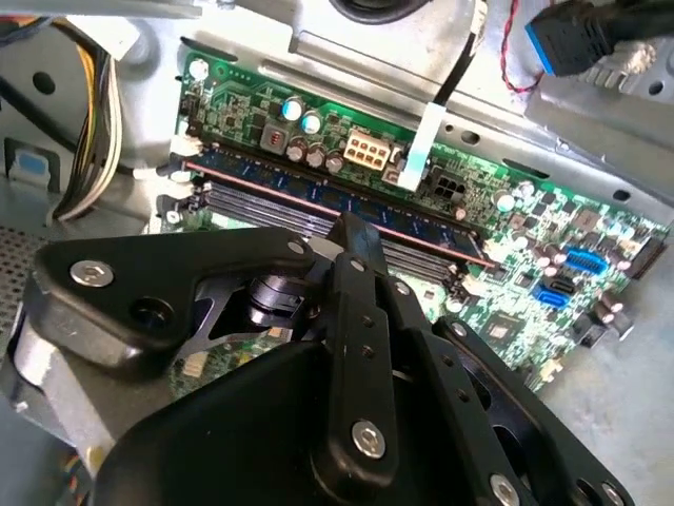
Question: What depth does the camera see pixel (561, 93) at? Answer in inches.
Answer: 6.5

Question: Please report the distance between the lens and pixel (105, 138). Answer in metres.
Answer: 0.195

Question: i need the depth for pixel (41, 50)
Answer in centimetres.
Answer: 18.5

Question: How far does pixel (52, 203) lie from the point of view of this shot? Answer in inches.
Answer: 8.1

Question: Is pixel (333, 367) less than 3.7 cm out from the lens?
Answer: nope

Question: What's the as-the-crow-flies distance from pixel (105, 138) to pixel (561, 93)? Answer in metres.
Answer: 0.201

